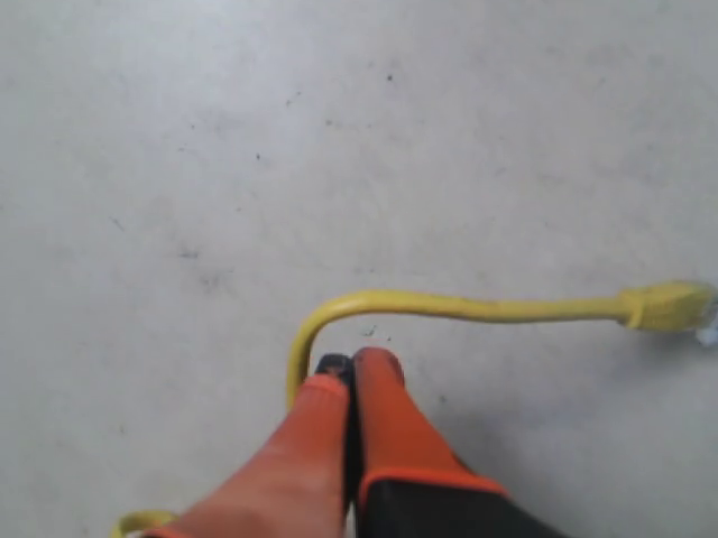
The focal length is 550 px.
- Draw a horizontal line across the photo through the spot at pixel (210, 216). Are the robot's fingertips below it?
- Yes.
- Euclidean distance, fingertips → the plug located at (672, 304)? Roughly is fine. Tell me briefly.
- The distance from the fingertips to the plug located at (672, 304) is 3 in.
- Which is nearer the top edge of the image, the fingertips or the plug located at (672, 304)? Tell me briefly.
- The plug located at (672, 304) is nearer the top of the image than the fingertips.
